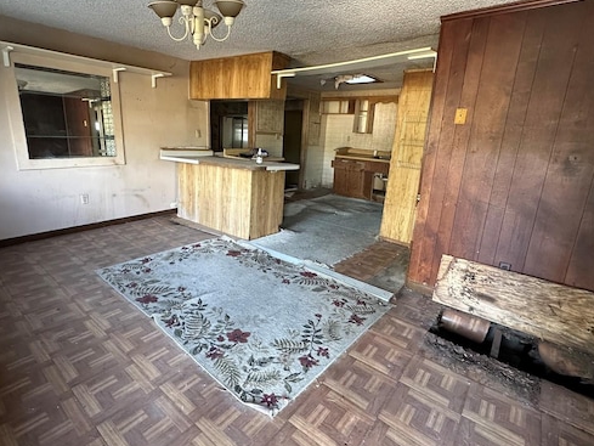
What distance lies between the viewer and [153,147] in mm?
4198

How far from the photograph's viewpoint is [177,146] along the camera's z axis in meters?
4.49

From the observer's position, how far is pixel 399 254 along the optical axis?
368cm

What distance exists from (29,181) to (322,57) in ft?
12.1

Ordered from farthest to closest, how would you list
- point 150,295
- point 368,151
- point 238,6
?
point 368,151 → point 150,295 → point 238,6

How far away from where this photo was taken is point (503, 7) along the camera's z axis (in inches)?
87.1

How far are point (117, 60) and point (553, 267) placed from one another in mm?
4782

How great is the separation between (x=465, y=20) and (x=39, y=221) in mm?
4507

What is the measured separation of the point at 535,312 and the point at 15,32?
512 cm

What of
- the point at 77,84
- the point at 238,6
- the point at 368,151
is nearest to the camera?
the point at 238,6

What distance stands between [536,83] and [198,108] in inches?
159

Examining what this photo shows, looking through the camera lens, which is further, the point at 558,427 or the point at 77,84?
the point at 77,84

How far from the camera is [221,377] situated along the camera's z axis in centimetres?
173

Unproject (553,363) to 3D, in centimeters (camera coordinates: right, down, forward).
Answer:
(164, 91, 227)

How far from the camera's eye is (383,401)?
1.71 meters

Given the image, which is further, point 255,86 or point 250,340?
point 255,86

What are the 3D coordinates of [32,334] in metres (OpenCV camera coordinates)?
(-1.69, 0.71, 1.87)

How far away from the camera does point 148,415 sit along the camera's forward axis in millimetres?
1474

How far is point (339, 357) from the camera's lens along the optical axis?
78.4 inches

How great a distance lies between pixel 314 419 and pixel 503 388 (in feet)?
3.66

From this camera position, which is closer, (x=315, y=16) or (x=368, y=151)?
(x=315, y=16)

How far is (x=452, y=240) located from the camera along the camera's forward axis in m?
2.70

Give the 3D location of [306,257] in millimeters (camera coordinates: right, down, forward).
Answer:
(77, 350, 3376)
